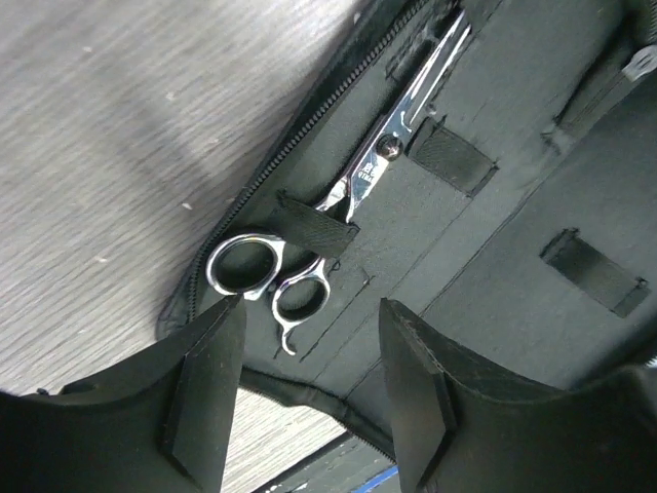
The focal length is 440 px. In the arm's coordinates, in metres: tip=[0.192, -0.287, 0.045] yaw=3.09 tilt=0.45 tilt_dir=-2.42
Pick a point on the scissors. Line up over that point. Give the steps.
Scissors: pixel (389, 136)
Where the gripper would land: (290, 266)
Offset right in the image ≈ 0.037 m
Offset up in the image ≈ 0.046 m
Image right, in the arm's axes = (cos(yaw), sin(yaw)) = (cos(3.09), sin(3.09)) = (-0.999, 0.052)
Image up, in the arm's axes = (-sin(yaw), cos(yaw)) = (-0.052, -0.999)
Move = offset right * image right + offset up * image up = 0.037 * (-0.999, 0.052) + 0.046 * (-0.052, -0.999) = (-0.039, -0.044) m
Goal = tip + move = (0.192, -0.287) + (-0.039, -0.044) = (0.153, -0.331) m
Distance to move = sqrt((-0.039)^2 + (-0.044)^2) = 0.059 m
Already lined up (within 0.02 m)? 0.059 >= 0.02, so no
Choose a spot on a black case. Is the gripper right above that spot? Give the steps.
Black case: pixel (552, 221)
Where the gripper would land: (290, 266)
Offset right in the image ≈ 0.119 m
Offset up in the image ≈ 0.001 m
Image right, in the arm's axes = (cos(yaw), sin(yaw)) = (cos(3.09), sin(3.09)) = (-0.999, 0.052)
Image up, in the arm's axes = (-sin(yaw), cos(yaw)) = (-0.052, -0.999)
Move = offset right * image right + offset up * image up = 0.119 * (-0.999, 0.052) + 0.001 * (-0.052, -0.999) = (-0.119, 0.005) m
Goal = tip + move = (0.192, -0.287) + (-0.119, 0.005) = (0.073, -0.282) m
Distance to move = sqrt((-0.119)^2 + 0.005^2) = 0.119 m
Lined up (within 0.02 m)? 0.119 >= 0.02, so no
